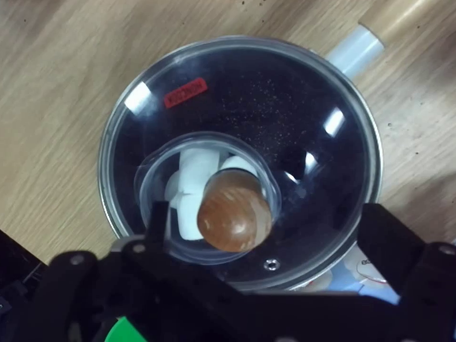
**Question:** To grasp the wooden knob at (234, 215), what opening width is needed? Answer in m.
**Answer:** 0.031 meters

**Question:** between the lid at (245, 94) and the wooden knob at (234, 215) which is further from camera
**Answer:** the lid

